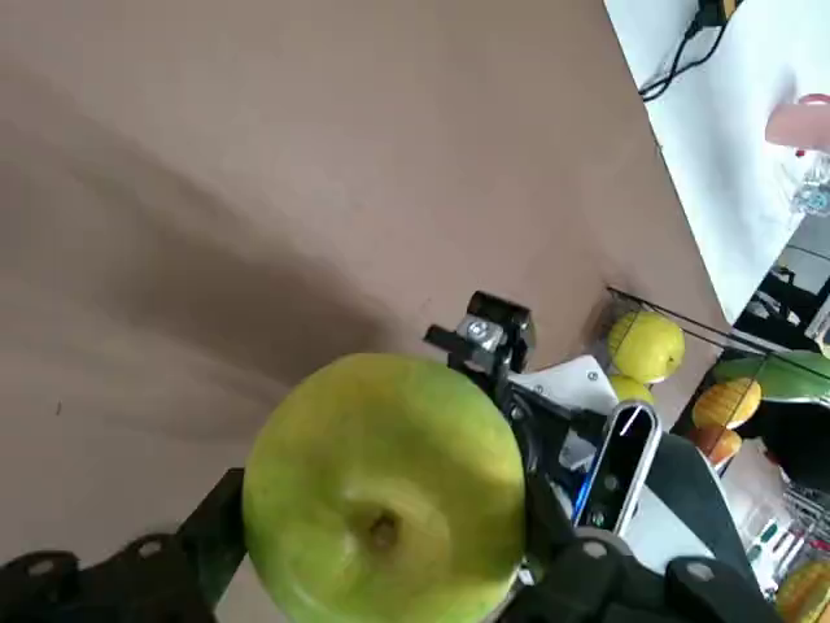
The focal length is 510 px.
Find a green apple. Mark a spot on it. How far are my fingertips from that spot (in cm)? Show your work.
Where the fingertips would meet: pixel (390, 482), depth ≈ 15.6 cm
Green apple: pixel (384, 487), depth ≈ 11.7 cm
Ahead = object depth − fingertip depth = 11.7 − 15.6 = -3.9 cm
Right of the fingertips ≈ 0.1 cm
Down from the fingertips ≈ -1.2 cm
Distance = √(ahead² + right² + down²) = √((-3.9)² + 0.1² + (-1.2)²) = 4.1 cm
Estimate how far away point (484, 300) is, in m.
0.26
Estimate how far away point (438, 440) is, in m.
0.12
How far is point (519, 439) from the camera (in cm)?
24.5
